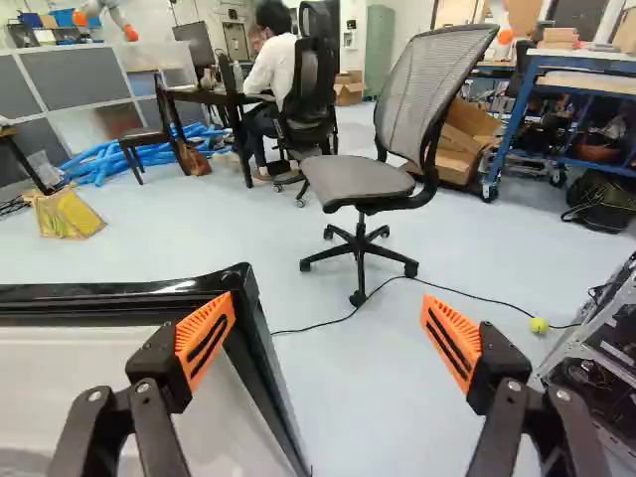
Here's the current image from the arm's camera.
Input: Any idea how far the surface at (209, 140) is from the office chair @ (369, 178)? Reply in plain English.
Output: Estimated: 2.90 meters.
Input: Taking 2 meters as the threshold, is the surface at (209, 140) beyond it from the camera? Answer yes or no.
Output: Yes.
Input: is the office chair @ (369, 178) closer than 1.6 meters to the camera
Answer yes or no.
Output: Yes.
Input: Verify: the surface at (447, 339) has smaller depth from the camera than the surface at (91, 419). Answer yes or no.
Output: No.
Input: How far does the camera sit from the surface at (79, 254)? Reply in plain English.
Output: I'd say 1.52 meters.
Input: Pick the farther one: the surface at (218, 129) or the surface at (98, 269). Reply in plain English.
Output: The surface at (218, 129), I'd say.
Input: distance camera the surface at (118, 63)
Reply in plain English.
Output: Its depth is about 2.56 meters.
